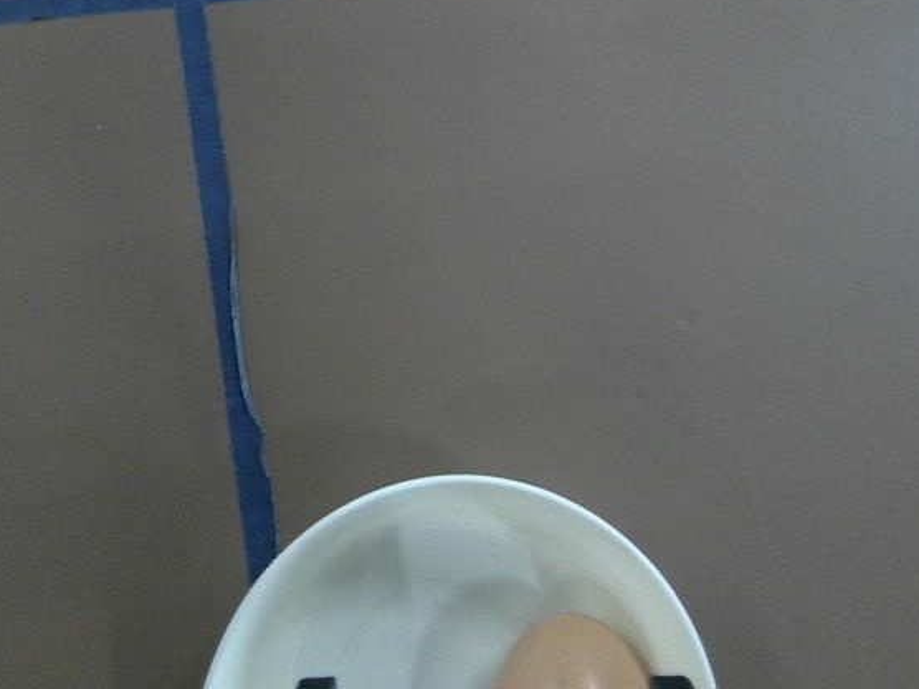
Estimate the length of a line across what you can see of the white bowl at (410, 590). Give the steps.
Real size ≈ 10.5 cm
Edge pixels: (257, 582), (665, 582)
Size in the image = 665 - 257 = 408 px
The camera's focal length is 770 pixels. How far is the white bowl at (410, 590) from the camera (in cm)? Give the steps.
Distance = focal length · real size / size in the image = 770 · 10.5 / 408 = 19.8 cm
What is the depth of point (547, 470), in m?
0.236
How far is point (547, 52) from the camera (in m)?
0.264
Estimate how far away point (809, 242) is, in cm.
26.0
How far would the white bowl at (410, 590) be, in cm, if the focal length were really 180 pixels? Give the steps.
Distance = focal length · real size / size in the image = 180 · 10.5 / 408 = 4.6 cm
